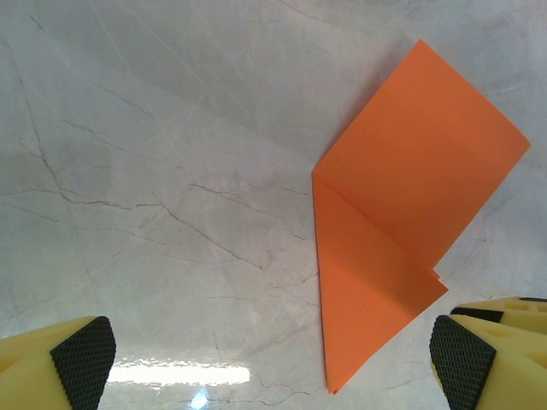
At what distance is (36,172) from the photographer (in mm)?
118

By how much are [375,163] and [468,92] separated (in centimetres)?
7.3

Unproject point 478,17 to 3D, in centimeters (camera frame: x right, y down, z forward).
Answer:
(15.4, -13.9, 24.4)

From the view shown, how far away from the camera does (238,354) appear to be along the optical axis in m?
0.166

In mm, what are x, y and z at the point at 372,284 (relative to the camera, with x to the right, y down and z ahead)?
(59, 45, 189)

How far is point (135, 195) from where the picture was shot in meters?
0.135

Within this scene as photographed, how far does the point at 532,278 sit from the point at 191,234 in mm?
349

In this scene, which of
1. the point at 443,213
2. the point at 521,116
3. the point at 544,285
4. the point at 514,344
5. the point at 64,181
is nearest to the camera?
the point at 514,344

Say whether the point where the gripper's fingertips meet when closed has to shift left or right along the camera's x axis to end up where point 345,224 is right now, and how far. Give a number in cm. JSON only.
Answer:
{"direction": "right", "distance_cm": 4.2}

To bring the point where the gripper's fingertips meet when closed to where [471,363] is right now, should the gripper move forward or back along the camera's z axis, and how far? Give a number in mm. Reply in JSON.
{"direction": "back", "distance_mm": 17}

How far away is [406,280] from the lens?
0.627 feet

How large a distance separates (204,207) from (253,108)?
0.052 m

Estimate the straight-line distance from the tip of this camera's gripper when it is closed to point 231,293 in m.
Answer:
0.071

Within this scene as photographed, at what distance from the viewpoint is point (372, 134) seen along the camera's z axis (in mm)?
188

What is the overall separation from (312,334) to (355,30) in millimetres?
173

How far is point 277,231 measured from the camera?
171 mm

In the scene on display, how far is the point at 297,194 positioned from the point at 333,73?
0.227ft

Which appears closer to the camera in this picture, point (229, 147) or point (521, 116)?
point (229, 147)

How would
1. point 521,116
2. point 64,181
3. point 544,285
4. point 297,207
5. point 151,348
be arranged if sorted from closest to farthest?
point 64,181, point 151,348, point 297,207, point 521,116, point 544,285

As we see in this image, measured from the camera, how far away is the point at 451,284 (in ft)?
0.840

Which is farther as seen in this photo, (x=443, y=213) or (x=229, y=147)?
(x=443, y=213)

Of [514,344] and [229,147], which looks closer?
[514,344]

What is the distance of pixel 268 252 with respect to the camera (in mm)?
170

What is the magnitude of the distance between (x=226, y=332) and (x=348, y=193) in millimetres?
97

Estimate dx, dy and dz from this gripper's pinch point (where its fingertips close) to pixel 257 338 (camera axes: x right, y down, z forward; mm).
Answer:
(-6, 32, 78)

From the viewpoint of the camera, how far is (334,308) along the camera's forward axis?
188 millimetres

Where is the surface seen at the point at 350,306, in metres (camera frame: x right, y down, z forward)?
(0.047, 0.057, 0.190)
